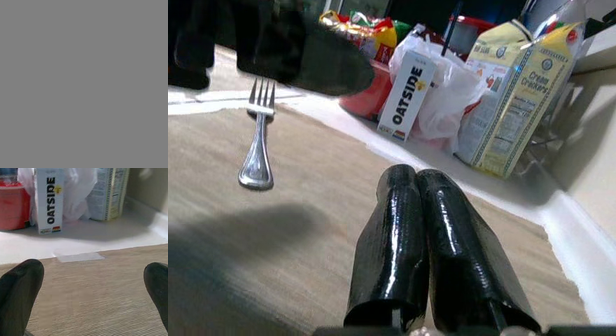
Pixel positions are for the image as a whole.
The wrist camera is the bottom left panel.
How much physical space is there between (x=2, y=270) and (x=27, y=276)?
0.534 ft

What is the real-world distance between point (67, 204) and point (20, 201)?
0.08 m

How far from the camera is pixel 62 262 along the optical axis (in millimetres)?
245

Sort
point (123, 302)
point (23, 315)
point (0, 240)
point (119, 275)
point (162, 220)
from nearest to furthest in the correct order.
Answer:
point (23, 315) < point (123, 302) < point (119, 275) < point (0, 240) < point (162, 220)

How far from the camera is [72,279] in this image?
0.708 ft

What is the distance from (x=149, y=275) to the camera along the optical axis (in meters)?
0.09

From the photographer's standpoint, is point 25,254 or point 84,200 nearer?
point 25,254

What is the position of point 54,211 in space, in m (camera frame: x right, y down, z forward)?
(-0.052, -0.070, 0.296)

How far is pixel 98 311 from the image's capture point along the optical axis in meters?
0.18

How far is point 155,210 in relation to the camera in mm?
369

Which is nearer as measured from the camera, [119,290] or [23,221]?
[119,290]

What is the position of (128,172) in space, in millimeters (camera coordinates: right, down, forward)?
(91, -166, 356)

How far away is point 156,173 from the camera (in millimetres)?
358

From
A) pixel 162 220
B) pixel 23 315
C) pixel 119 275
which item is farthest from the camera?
pixel 162 220

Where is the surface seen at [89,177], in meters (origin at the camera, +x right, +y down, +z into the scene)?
(0.009, -0.126, 0.291)

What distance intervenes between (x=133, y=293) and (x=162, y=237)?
17.4 cm

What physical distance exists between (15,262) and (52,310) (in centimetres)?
10.1

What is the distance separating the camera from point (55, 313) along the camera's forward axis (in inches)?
6.74

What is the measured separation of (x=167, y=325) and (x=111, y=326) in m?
0.09

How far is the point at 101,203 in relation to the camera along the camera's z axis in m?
0.35

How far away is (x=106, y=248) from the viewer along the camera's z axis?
11.23 inches

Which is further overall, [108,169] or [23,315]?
[108,169]
